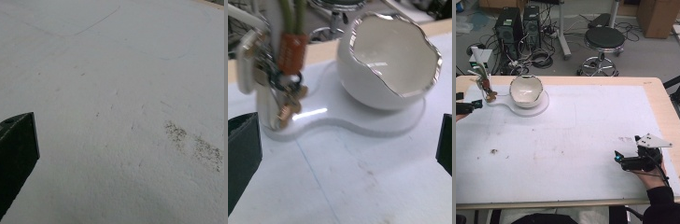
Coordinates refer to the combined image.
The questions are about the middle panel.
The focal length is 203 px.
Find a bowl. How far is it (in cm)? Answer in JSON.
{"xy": [388, 60], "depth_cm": 31.4}
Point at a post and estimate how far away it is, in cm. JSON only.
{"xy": [265, 106], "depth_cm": 21.4}
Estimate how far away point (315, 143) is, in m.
0.26
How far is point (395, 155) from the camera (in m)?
0.26
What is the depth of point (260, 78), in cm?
18.6
